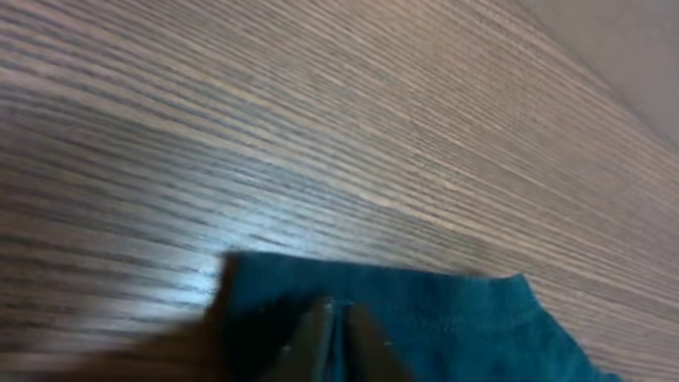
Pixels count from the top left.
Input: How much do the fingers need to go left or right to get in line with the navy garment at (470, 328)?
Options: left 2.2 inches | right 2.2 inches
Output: right 2.2 inches
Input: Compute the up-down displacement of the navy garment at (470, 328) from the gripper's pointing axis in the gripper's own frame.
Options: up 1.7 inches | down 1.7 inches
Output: down 1.7 inches
